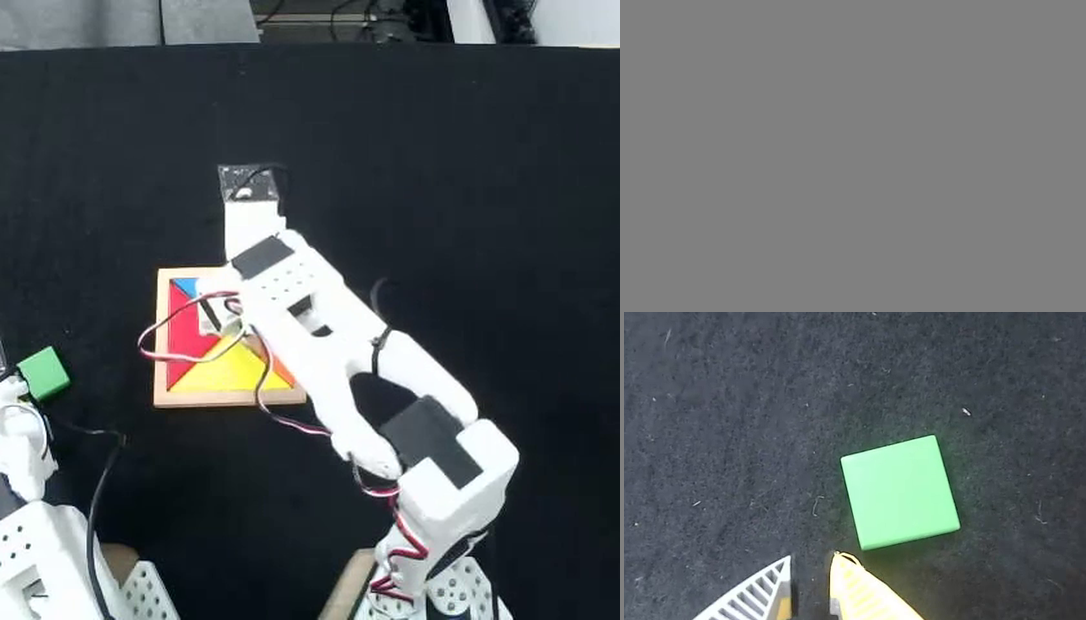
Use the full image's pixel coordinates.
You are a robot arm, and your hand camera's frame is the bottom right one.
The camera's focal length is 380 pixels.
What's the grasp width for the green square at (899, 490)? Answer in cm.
Best guess: 3.5 cm.
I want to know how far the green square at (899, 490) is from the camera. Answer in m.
I'd estimate 0.136 m.
